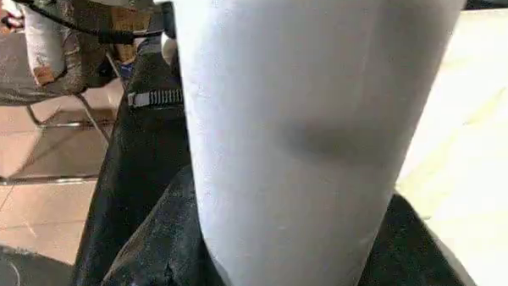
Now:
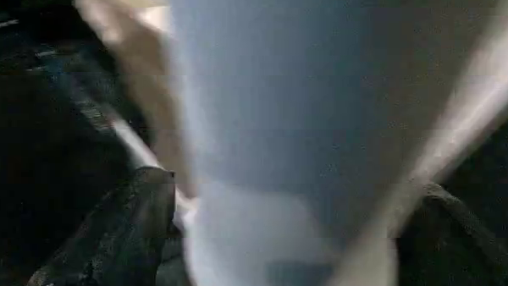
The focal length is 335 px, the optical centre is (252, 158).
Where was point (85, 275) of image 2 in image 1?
on the gripper
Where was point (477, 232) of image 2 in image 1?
on the gripper
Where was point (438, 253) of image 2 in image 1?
on the gripper
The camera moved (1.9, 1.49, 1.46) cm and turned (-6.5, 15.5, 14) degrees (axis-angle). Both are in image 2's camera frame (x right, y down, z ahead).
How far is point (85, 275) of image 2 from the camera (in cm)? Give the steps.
Same point in image 1: it moves with the camera, so can't triangulate
Depth by eye ≈ 5.6 cm
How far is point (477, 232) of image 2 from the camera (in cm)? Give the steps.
Same point in image 1: it moves with the camera, so can't triangulate
Depth by eye ≈ 6.3 cm
